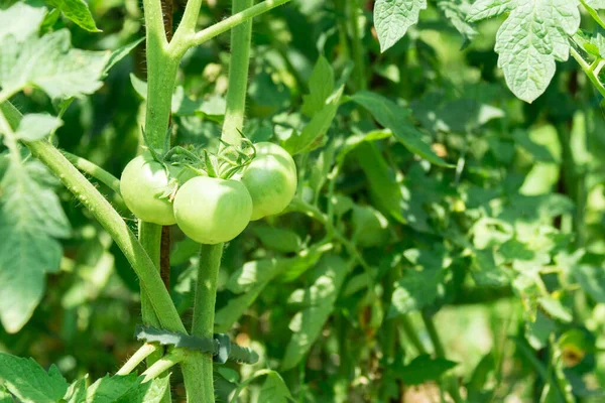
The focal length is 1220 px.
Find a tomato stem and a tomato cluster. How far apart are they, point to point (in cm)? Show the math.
Tomato stem: at (137, 358), depth ≈ 89.9 cm
Tomato cluster: at (211, 194), depth ≈ 83.6 cm
Difference in the image plane ≈ 13.4 cm
Depth difference = 89.9 - 83.6 = 6.3 cm
Straight-line distance = √(difference in the image plane² + depth difference²) = √(13.4² + 6.3²) = 14.8 cm
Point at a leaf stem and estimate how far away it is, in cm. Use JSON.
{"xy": [94, 171], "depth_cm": 91.9}
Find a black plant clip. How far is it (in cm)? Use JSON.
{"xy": [200, 345], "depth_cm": 91.8}
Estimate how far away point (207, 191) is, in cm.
83.8
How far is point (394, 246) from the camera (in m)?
1.27
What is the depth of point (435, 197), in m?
1.26
